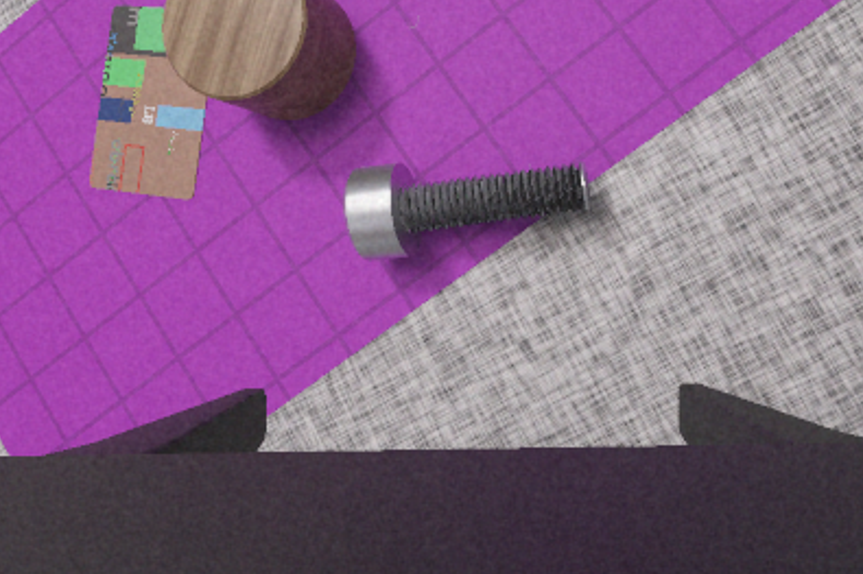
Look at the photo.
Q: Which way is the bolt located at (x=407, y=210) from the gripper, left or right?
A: left
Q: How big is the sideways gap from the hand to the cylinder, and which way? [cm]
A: 8.2cm left
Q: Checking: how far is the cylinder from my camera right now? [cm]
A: about 27.9cm
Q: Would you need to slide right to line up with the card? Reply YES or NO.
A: NO
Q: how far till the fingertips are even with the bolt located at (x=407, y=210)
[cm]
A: about 12.9cm
